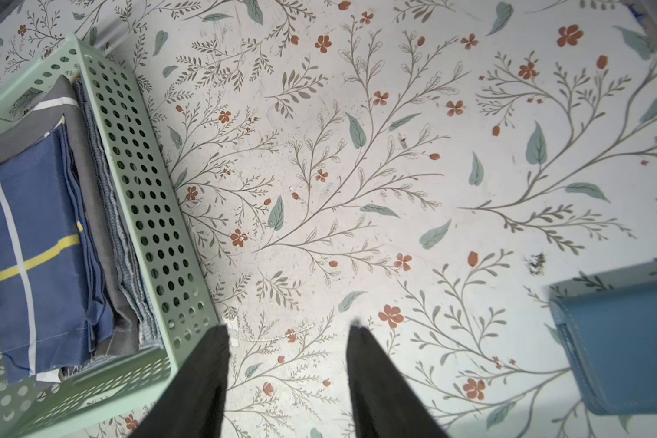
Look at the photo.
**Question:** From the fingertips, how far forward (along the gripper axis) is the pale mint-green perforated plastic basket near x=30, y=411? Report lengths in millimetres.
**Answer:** It's 116 millimetres.

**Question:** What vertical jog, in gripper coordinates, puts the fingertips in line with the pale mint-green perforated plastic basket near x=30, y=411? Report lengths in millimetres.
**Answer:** Go 276 millimetres down.

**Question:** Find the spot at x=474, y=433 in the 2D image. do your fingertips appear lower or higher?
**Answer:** In the 2D image, the fingertips appear higher than the spot at x=474, y=433.

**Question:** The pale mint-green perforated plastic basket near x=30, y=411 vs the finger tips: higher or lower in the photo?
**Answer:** In the photo, the pale mint-green perforated plastic basket near x=30, y=411 appears lower than the finger tips.

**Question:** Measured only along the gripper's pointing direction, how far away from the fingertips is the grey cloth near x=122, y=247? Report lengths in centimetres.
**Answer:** 16.5 centimetres more.

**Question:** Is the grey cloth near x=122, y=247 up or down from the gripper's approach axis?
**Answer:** Move the gripper down.

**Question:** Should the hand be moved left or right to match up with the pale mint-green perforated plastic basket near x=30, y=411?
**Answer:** From what I can see, left.

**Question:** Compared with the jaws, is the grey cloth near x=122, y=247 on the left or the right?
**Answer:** Left, judging by the image.

